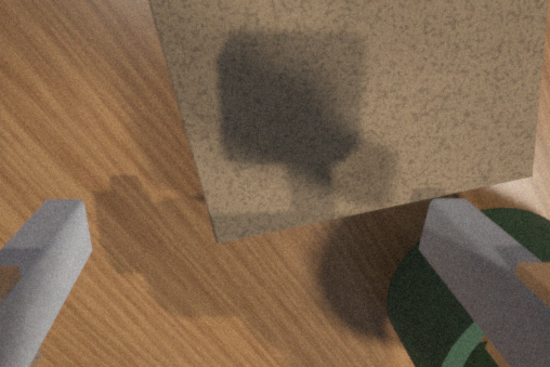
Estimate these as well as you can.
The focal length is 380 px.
> Is the closest approach of the TCP's axis to the box @ 350,91 within 0.8 in? Format: JSON
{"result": false}
> Operator check: pixel 190,211 left or right of TCP? Format: JSON
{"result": "left"}
> Is 8.9 in more than the distance from the fingertips to pixel 427,327? Format: JSON
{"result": true}
